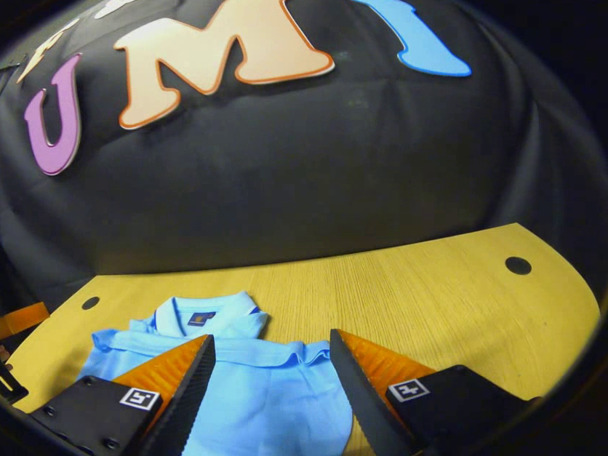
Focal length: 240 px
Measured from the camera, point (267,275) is 38.7 cm away.
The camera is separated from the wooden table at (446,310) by 23.3 cm.
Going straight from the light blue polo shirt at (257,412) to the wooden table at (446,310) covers 24.7 cm.
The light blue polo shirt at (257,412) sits 14.1 cm from the camera.
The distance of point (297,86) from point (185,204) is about 28.3 cm.
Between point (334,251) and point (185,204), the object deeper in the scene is point (334,251).
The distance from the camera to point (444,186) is 35.2 cm.
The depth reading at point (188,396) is 6.5 cm.
